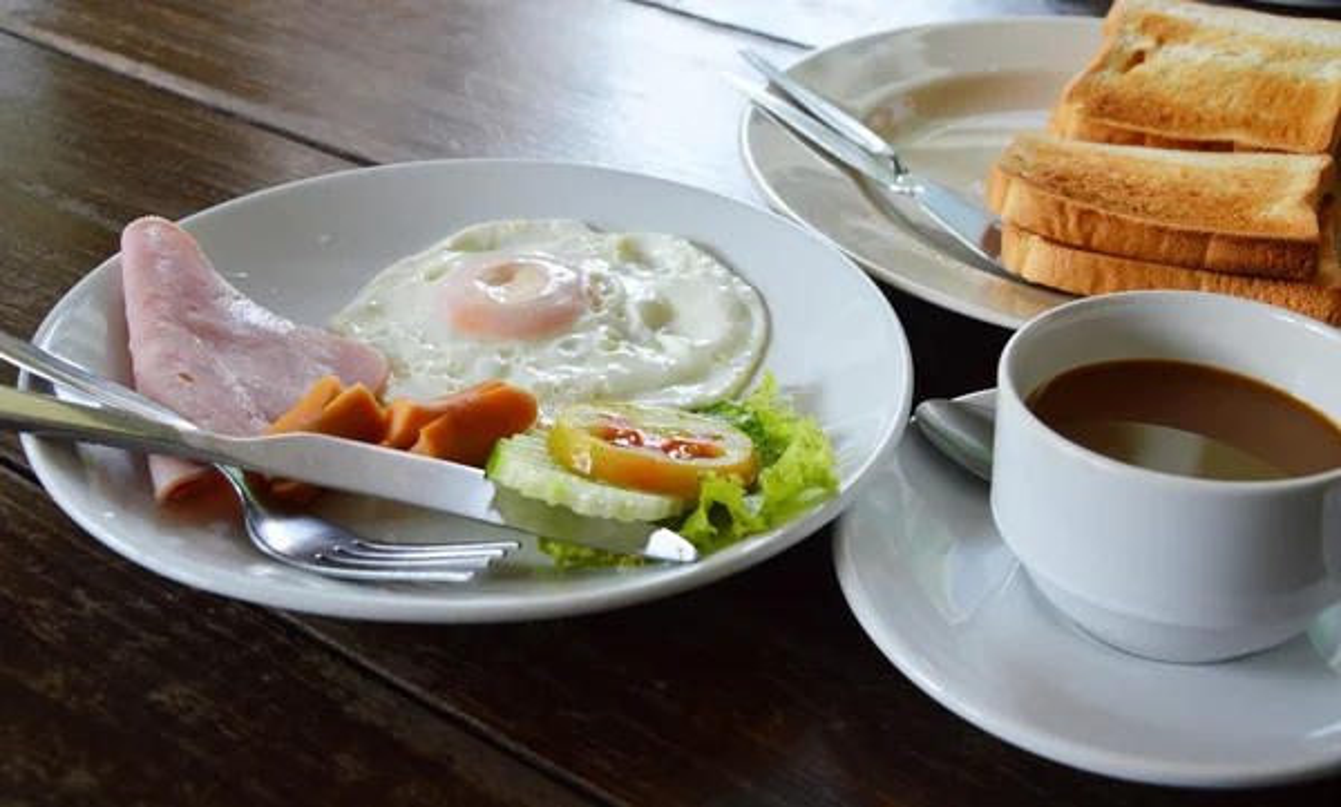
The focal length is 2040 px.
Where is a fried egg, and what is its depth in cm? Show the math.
Location: (564, 318)
Edge pixels: (345, 309), (765, 327)
Apparent span = sqrt((765 - 345)^2 + (327 - 309)^2) = 420 px
True span ≈ 12.5 cm
Depth = focal length * true span / apparent span = 2040 * 12.5 / 420 = 60.7 cm
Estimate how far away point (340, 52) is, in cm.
84.4
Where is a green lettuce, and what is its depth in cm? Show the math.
Location: (729, 497)
Edge pixels: (562, 566), (823, 432)
Apparent span = sqrt((823 - 562)^2 + (566 - 432)^2) = 293 px
True span ≈ 7.1 cm
Depth = focal length * true span / apparent span = 2040 * 7.1 / 293 = 49.4 cm
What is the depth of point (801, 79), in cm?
76.2
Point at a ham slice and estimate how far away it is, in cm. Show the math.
Location: (217, 349)
Edge pixels: (121, 269), (291, 407)
Apparent span = sqrt((291 - 121)^2 + (407 - 269)^2) = 219 px
True span ≈ 6.0 cm
Depth = focal length * true span / apparent span = 2040 * 6.0 / 219 = 55.9 cm
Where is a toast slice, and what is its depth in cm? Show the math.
Location: (1167, 202)
Edge pixels: (988, 184), (1315, 220)
Apparent span = sqrt((1315 - 988)^2 + (220 - 184)^2) = 329 px
True span ≈ 10.5 cm
Depth = focal length * true span / apparent span = 2040 * 10.5 / 329 = 65.1 cm
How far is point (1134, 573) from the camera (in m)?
0.455
